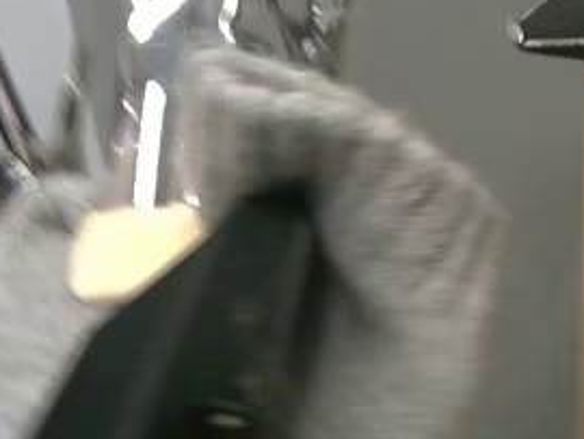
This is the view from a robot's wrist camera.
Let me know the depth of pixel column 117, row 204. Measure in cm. ~12 cm
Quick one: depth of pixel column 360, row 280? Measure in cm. ~9 cm
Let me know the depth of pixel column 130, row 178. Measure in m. ~0.12 m
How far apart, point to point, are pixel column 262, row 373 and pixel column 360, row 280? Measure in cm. ~3 cm
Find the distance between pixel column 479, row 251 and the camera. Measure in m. ~0.09 m
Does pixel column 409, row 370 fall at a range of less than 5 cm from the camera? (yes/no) no
